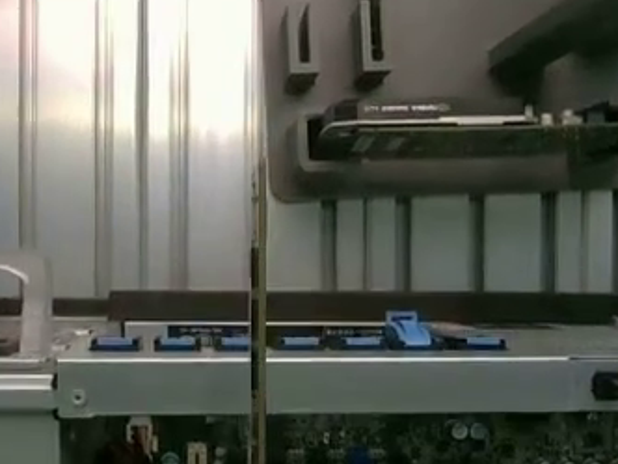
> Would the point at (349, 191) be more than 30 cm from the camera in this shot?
yes
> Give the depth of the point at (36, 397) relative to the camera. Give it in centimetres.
Around 20.6 cm.
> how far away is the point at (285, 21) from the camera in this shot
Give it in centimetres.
Somewhere near 37.7 cm.
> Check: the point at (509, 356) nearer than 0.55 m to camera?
yes
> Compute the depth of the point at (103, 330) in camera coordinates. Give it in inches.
12.9 in or so.
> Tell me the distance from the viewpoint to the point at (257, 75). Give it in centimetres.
I'd say 38.8 cm.
